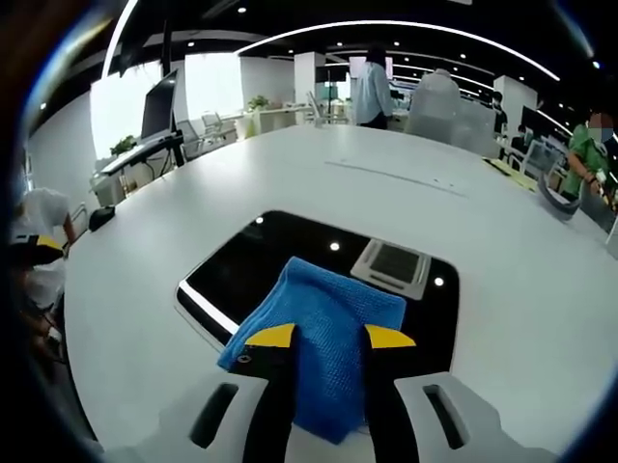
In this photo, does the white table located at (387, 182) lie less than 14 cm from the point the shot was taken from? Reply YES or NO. NO
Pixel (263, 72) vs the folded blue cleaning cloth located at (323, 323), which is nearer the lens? folded blue cleaning cloth located at (323, 323)
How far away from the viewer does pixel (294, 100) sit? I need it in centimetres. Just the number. 515.4
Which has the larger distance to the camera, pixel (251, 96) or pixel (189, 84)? pixel (251, 96)
